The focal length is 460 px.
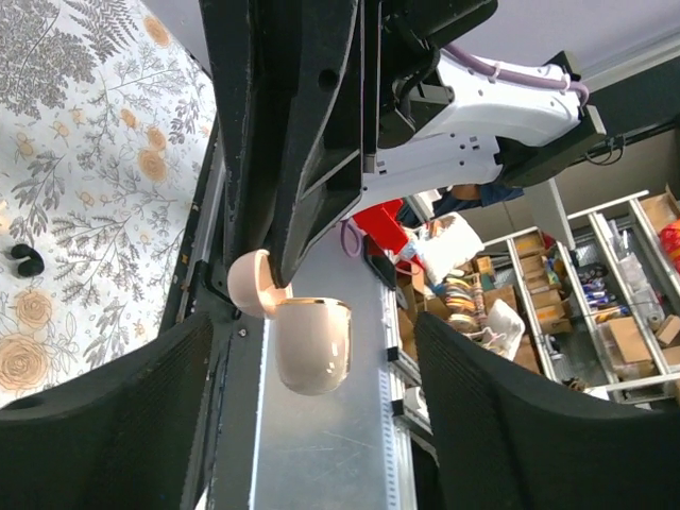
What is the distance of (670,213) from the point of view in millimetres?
3811

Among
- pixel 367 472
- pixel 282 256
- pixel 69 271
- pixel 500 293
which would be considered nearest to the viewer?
pixel 282 256

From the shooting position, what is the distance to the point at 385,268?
1.059 m

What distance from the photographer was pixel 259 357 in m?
0.555

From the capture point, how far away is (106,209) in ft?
1.405

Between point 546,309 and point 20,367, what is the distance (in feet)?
13.204

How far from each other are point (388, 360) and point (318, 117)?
2.631 ft

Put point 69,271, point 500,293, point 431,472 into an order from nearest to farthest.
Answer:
point 69,271 → point 431,472 → point 500,293

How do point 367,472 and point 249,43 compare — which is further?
point 367,472

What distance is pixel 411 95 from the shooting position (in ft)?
1.046

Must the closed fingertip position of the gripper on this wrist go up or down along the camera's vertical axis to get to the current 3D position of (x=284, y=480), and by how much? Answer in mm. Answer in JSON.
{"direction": "down", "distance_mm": 241}

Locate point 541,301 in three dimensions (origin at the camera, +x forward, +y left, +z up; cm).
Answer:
(387.2, -168.0, -38.8)

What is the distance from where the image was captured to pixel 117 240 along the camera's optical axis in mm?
428

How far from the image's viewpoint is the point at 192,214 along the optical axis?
0.539 m

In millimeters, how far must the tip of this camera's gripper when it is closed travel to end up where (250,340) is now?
423

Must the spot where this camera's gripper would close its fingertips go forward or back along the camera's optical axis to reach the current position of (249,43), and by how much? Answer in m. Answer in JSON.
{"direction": "forward", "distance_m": 0.026}

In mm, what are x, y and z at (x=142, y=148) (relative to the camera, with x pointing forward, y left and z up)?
(499, 220, 119)

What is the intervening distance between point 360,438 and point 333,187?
0.596 meters

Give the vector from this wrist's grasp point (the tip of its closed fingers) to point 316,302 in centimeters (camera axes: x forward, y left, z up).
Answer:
(-0.5, -0.1, 0.5)

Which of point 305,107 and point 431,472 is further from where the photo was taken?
point 431,472

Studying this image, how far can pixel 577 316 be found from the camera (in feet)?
12.187

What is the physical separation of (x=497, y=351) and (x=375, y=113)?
330.0 cm

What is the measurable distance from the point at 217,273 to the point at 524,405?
48.6 cm

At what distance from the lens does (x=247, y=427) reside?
1.624 feet

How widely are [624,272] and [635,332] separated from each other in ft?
1.687

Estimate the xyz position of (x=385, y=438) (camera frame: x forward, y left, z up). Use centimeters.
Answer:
(79.1, -7.8, -31.8)
